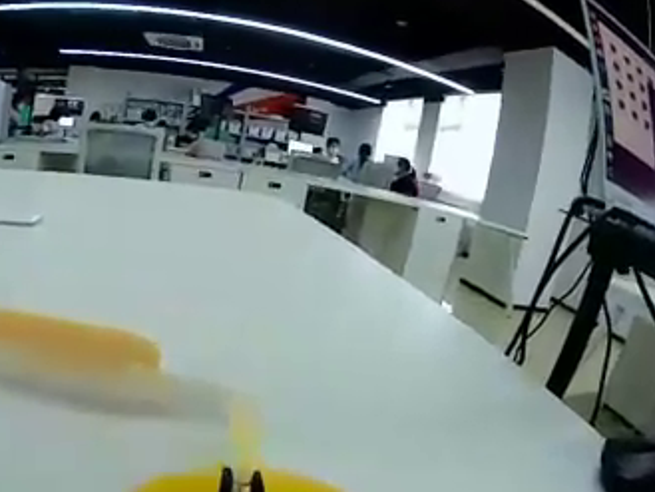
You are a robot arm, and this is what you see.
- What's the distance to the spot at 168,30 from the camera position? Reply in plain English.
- The z-distance from the camera to the spot at 168,30 is 4.65 m.
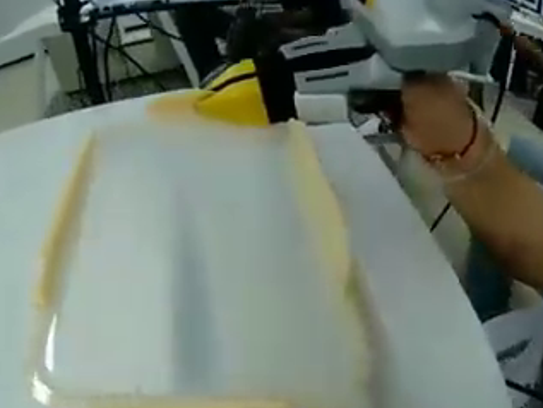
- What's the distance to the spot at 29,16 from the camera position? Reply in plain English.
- The z-distance from the camera to the spot at 29,16 is 3.10 m.
